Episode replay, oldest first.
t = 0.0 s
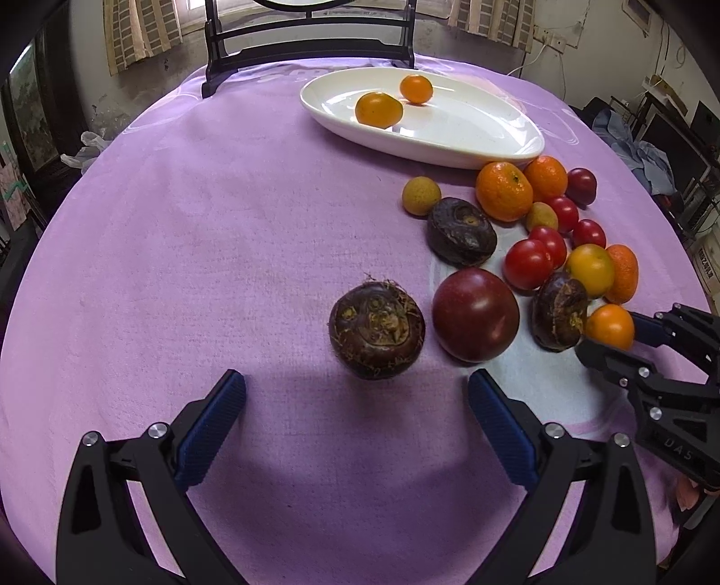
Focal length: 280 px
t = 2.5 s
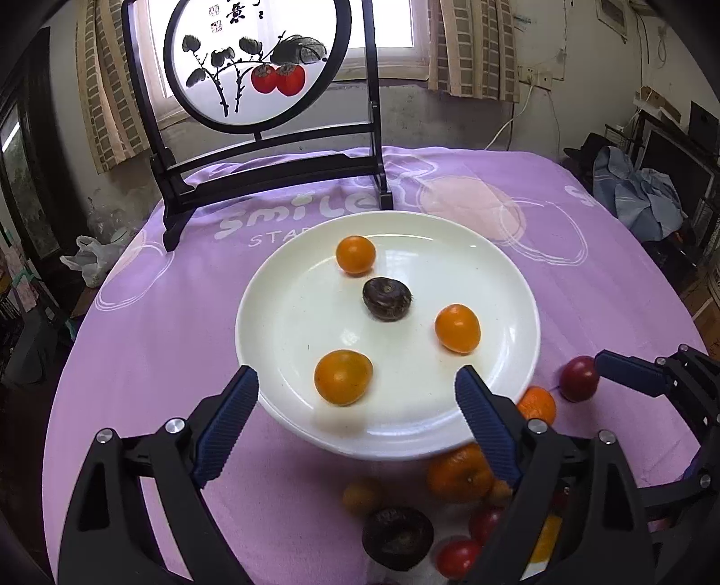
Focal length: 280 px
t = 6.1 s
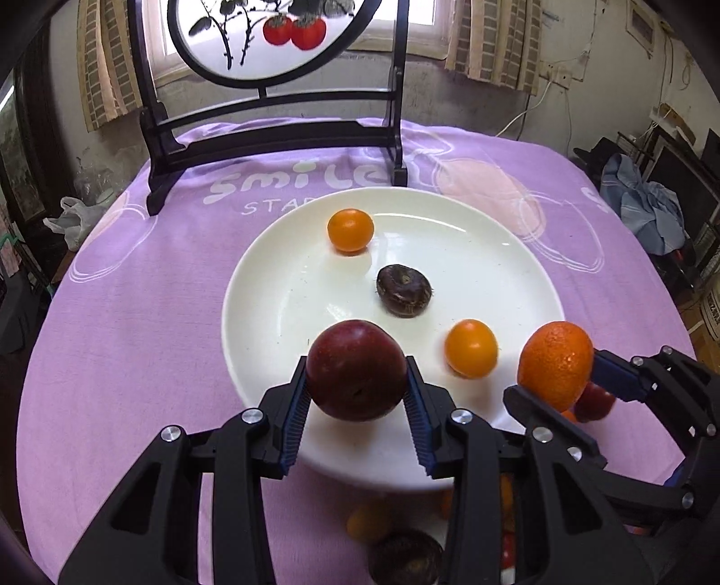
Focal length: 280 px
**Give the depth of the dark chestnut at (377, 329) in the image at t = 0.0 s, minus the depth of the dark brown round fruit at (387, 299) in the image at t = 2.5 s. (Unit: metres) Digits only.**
-0.117

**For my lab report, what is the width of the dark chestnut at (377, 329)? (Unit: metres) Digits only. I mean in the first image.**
0.039

